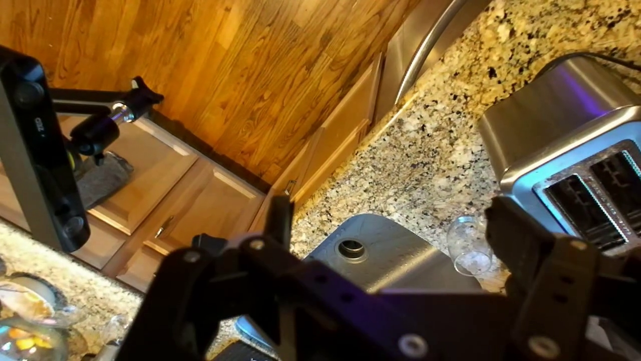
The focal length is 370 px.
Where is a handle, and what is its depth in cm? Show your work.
Position in the image: (168, 221)
Edge pixels: (155, 237), (173, 215)
Size in the image = sqrt((173 - 155)^2 + (237 - 215)^2) = 28 px
True size: about 12.1 cm
Distance = focal length * true size / size in the image = 370 * 12.1 / 28 = 159.9 cm
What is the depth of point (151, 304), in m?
0.09
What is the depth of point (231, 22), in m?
1.59
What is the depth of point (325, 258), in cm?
131.6
